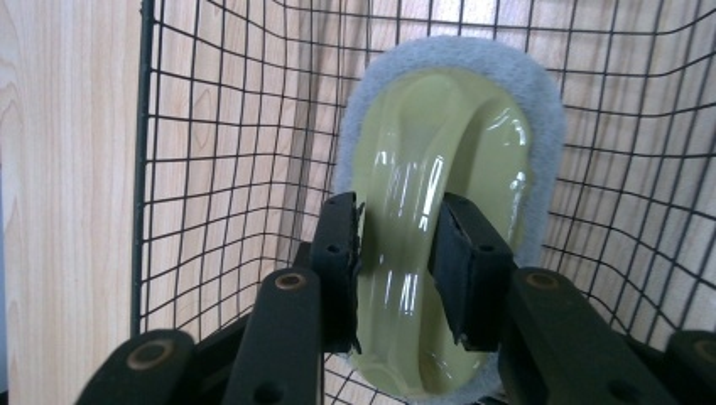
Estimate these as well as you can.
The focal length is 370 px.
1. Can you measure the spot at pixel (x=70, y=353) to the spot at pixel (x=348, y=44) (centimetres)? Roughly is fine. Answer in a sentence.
A straight line from the spot at pixel (x=70, y=353) to the spot at pixel (x=348, y=44) would be 31 cm long.
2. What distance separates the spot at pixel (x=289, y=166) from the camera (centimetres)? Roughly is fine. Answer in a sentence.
The spot at pixel (x=289, y=166) is at a depth of 18 cm.
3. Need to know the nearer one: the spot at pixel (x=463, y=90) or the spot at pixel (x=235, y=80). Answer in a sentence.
Comparing the spot at pixel (x=463, y=90) with the spot at pixel (x=235, y=80), the nearer to the camera is the spot at pixel (x=463, y=90).
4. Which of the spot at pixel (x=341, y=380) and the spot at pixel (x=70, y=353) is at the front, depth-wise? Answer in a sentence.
Between the spot at pixel (x=70, y=353) and the spot at pixel (x=341, y=380), the nearer to the camera turns out to be the spot at pixel (x=341, y=380).
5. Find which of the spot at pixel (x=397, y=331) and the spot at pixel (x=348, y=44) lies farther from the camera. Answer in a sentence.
From the camera's viewpoint, the farther of the spot at pixel (x=397, y=331) and the spot at pixel (x=348, y=44) is the spot at pixel (x=348, y=44).
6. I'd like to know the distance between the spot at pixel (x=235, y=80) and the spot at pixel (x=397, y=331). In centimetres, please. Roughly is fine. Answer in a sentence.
The spot at pixel (x=235, y=80) and the spot at pixel (x=397, y=331) sit about 15 cm from each other.
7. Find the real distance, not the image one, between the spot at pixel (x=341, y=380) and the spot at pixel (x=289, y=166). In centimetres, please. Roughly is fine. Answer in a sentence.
Going straight from the spot at pixel (x=341, y=380) to the spot at pixel (x=289, y=166) covers 11 cm.
